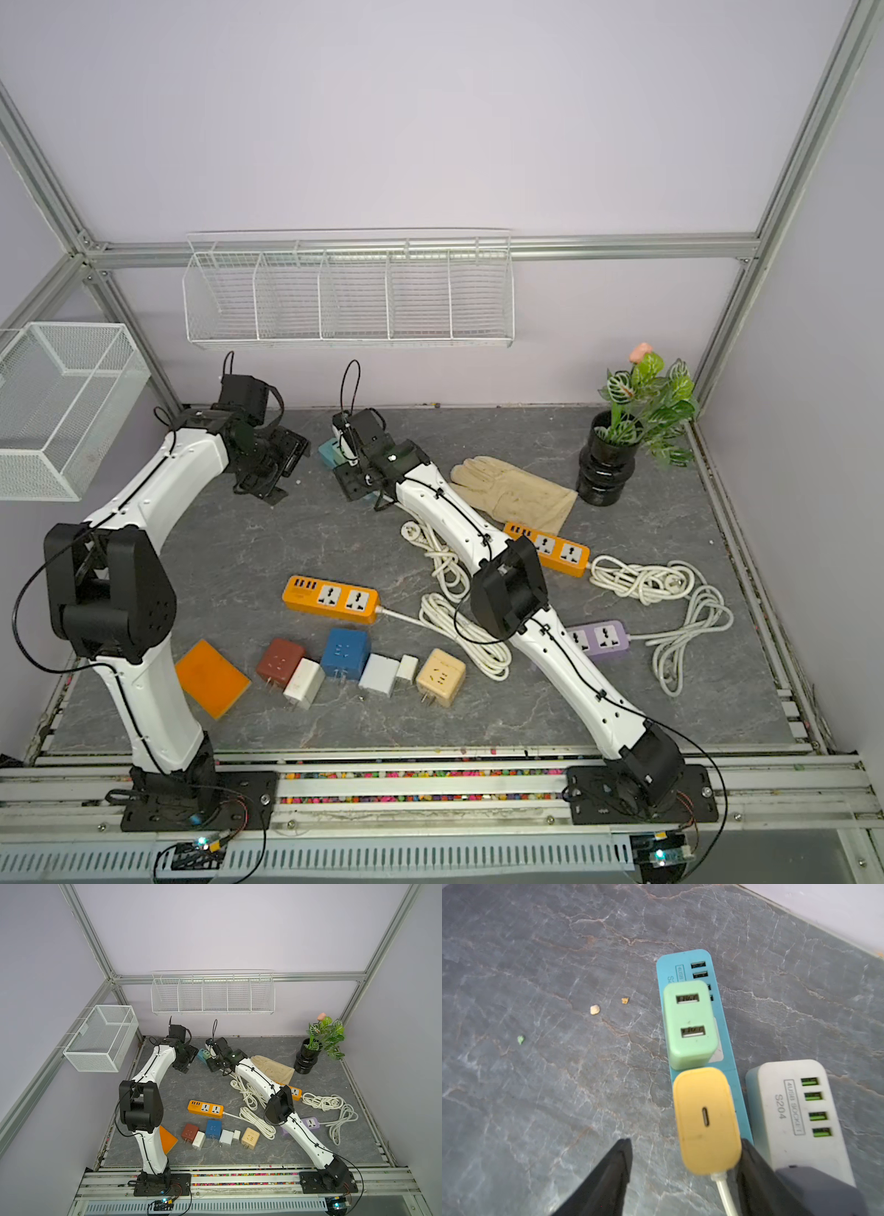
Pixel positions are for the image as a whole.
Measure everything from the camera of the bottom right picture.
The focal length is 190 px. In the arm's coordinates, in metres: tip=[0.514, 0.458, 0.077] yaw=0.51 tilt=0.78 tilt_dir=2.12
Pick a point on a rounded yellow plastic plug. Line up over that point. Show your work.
Rounded yellow plastic plug: at (703, 1119)
Going straight down, the gripper lands at: (680, 1153)
Error right in the picture ≈ 0.011 m
Error up in the picture ≈ 0.016 m
Picture right, in the arm's axes = (cos(yaw), sin(yaw)) = (cos(0.51), sin(0.51)) = (0.873, 0.488)
Picture up, in the arm's axes = (-sin(yaw), cos(yaw)) = (-0.488, 0.873)
Move = error right × picture right + error up × picture up = 0.011 × (0.873, 0.488) + 0.016 × (-0.488, 0.873) = (0.002, 0.019) m
New position = tip + move = (0.514, 0.458) + (0.002, 0.019) = (0.516, 0.477) m
Distance to move = √(0.002² + 0.019²) = 0.019 m
Lined up before the move (within 0.02 m)? 0.019 < 0.02, so yes
